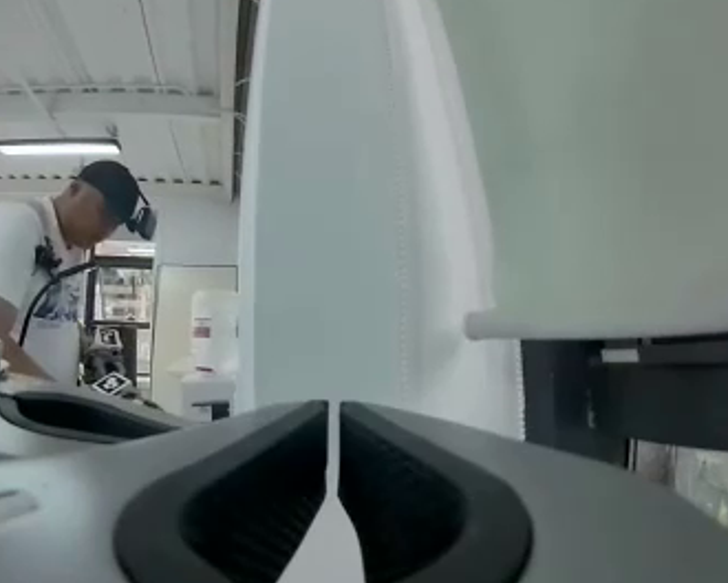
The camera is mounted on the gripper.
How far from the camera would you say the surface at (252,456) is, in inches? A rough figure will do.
3 inches
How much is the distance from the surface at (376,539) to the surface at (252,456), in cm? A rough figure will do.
5 centimeters
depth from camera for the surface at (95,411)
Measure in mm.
108 millimeters
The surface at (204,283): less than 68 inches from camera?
No
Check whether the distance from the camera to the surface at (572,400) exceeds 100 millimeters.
Yes
